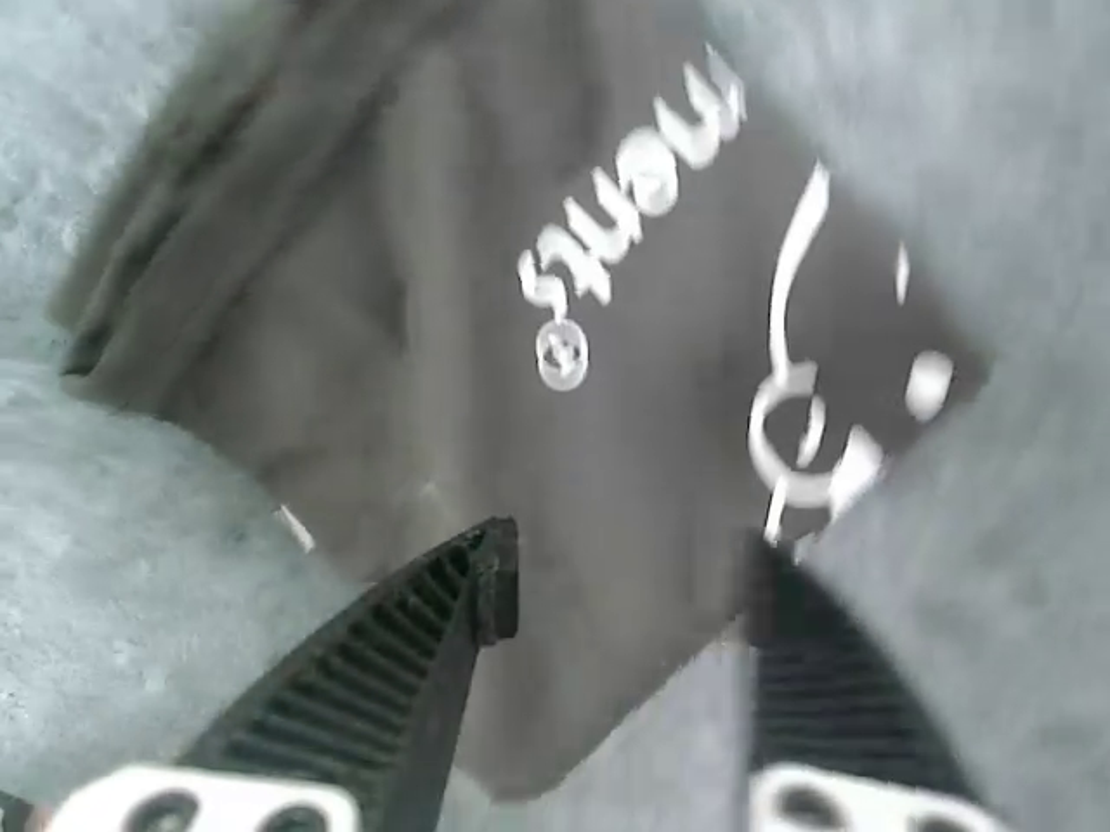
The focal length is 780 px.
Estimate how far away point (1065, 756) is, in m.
0.214
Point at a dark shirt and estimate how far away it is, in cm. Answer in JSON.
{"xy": [573, 349], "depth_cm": 19.4}
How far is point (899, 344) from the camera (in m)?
0.192
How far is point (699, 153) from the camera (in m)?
0.184
